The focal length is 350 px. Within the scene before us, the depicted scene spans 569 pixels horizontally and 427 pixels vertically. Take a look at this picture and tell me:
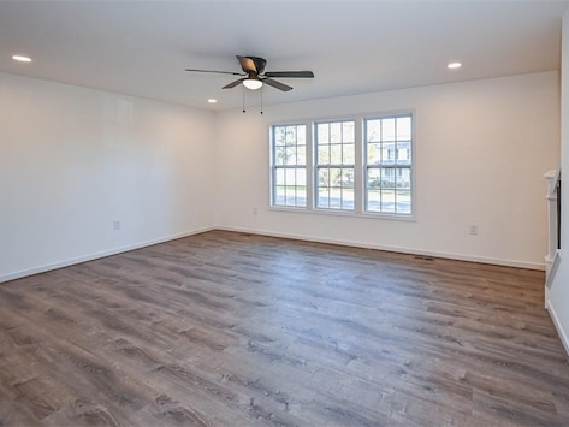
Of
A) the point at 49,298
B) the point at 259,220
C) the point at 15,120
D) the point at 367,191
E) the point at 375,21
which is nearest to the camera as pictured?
the point at 375,21

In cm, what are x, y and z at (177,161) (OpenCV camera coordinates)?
(-194, -95, 661)

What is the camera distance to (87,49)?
3.58 metres

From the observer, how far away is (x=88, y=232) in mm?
5282

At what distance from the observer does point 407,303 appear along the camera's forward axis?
3.27 meters

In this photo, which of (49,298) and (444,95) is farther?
(444,95)

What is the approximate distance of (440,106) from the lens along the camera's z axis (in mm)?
4736

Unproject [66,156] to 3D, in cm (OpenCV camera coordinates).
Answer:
(-292, -76, 497)

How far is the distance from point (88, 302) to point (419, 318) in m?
3.14

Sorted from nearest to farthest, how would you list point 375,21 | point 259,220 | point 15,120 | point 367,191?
1. point 375,21
2. point 15,120
3. point 367,191
4. point 259,220

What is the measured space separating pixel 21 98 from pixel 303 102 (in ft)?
12.7

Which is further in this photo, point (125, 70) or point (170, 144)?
point (170, 144)

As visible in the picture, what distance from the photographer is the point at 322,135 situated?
6.02 metres

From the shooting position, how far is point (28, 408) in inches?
79.5

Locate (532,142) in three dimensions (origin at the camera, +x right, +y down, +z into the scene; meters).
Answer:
(3.08, -0.88, 4.12)

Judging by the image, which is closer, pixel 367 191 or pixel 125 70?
pixel 125 70

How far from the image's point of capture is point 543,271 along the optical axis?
409 centimetres

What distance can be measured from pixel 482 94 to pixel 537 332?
3.17 meters

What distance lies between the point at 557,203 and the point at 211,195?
5.96 m

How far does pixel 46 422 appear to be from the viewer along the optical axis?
1.89 m

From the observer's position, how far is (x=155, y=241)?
6294 millimetres

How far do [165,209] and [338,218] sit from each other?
10.2ft

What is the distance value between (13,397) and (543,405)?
295 centimetres
